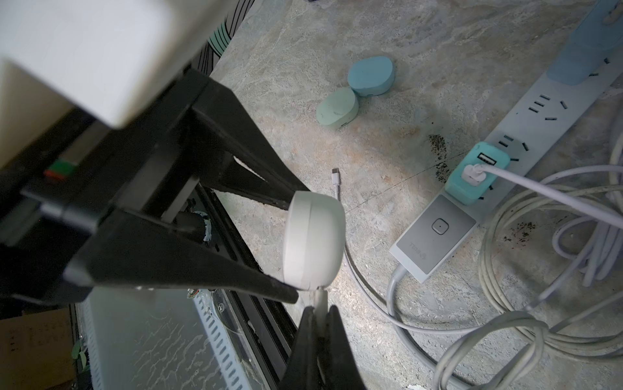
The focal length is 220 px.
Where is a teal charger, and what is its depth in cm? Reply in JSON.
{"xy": [371, 73], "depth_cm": 28.0}
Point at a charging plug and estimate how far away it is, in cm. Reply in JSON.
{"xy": [468, 183], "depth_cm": 16.9}
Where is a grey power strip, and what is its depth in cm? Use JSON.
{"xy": [552, 104], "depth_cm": 19.1}
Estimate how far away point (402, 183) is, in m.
0.263
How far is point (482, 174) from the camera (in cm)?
15.6
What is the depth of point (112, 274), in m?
0.060
